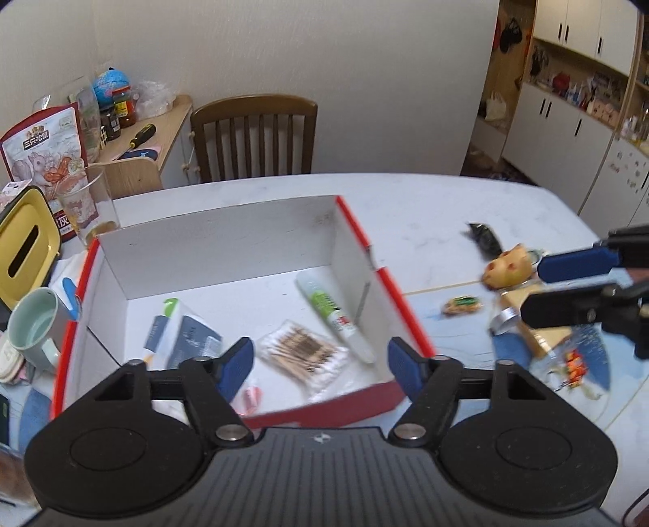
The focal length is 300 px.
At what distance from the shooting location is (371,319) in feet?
0.933

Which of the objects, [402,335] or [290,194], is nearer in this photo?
[402,335]

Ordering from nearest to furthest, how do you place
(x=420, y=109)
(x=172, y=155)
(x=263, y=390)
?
1. (x=263, y=390)
2. (x=172, y=155)
3. (x=420, y=109)

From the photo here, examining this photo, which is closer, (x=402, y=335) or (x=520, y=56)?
(x=402, y=335)

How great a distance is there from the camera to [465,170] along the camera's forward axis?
237.6 cm

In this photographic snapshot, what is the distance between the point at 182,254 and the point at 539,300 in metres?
0.331

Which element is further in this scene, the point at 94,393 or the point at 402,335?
the point at 402,335

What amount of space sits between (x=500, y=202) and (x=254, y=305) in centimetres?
55.7

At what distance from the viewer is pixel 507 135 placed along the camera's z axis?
2244 millimetres

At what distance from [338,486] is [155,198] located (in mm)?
579

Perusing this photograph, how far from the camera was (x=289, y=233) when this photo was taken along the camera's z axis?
1.131 feet

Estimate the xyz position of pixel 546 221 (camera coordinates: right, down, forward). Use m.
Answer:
(0.516, -0.110, 0.549)

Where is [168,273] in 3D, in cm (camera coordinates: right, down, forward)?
(-18.1, 0.5, 32.8)

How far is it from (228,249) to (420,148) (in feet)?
4.106

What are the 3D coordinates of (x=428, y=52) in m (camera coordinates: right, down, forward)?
(0.444, -0.901, 0.968)

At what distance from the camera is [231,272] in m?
0.358

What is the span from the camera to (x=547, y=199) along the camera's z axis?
0.629 metres

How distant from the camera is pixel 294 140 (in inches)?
42.90

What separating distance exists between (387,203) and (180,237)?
356 millimetres

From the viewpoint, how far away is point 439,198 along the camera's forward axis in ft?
1.803

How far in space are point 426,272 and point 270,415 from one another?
31.1 centimetres

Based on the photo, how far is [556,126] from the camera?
5.466 feet

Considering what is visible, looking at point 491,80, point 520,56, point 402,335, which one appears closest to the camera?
point 402,335
